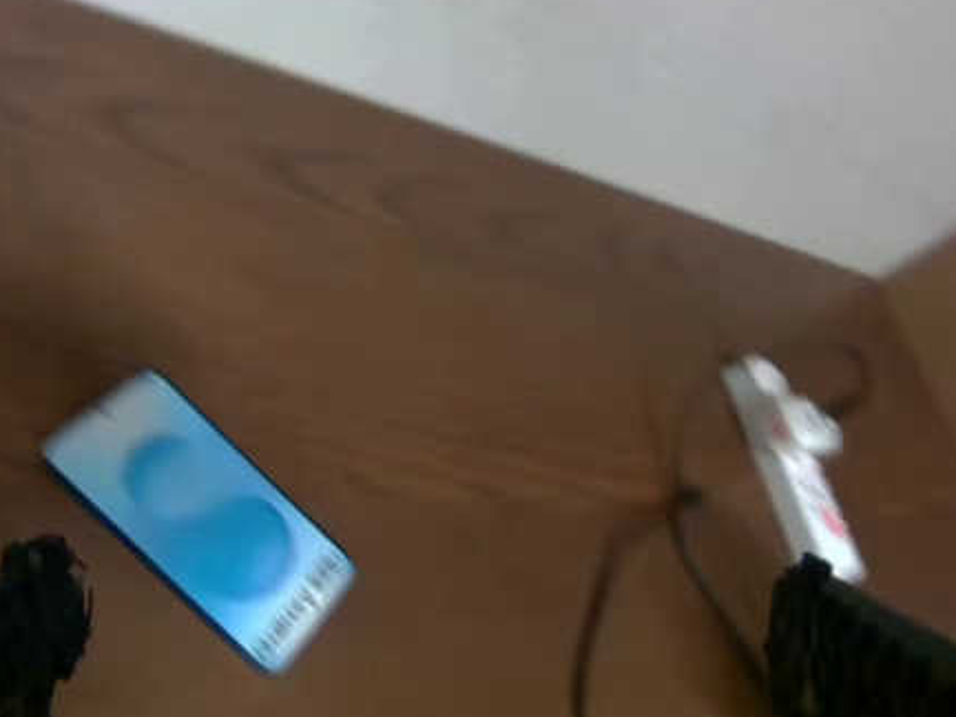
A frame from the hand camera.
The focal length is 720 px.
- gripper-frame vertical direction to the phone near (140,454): down
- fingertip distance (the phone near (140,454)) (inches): 12.1
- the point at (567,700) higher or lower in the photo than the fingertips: lower
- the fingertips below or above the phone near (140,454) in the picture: below
